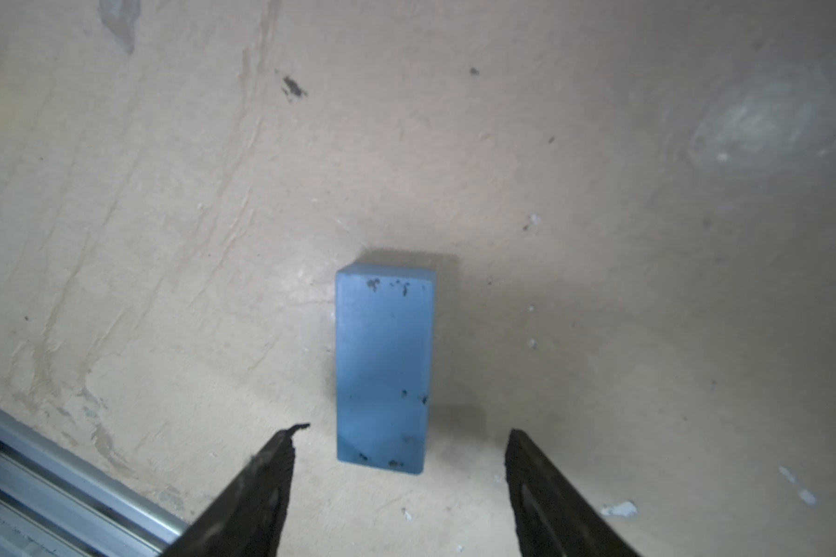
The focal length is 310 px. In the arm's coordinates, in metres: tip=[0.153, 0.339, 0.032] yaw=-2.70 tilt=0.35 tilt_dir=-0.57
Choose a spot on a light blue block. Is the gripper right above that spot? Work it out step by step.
Light blue block: pixel (383, 370)
Going straight down, the gripper lands at: (399, 445)
Error right in the picture ≈ -0.004 m
Error up in the picture ≈ 0.024 m
Picture right, in the arm's axes = (cos(yaw), sin(yaw)) = (cos(-2.70), sin(-2.70)) = (-0.904, -0.427)
Picture up, in the arm's axes = (-sin(yaw), cos(yaw)) = (0.427, -0.904)
Move = error right × picture right + error up × picture up = -0.004 × (-0.904, -0.427) + 0.024 × (0.427, -0.904) = (0.014, -0.020) m
Target = tip + move = (0.153, 0.339) + (0.014, -0.020) = (0.167, 0.319) m
Distance to move = √(0.014² + (-0.020)²) = 0.024 m
Lined up (within 0.02 m)? 0.024 ≥ 0.02, so no
